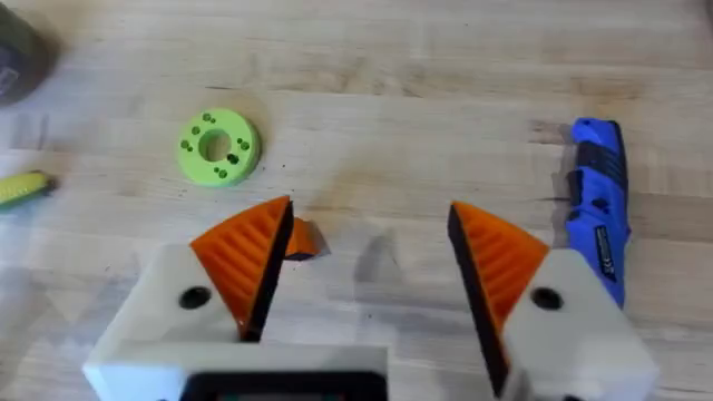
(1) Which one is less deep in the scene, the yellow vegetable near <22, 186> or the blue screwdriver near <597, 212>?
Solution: The blue screwdriver.
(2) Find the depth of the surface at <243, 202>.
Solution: Approximately 0.460 m.
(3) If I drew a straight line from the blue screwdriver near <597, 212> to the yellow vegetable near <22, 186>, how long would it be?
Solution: Approximately 0.612 m.
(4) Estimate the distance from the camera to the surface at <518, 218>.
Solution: Approximately 0.429 m.
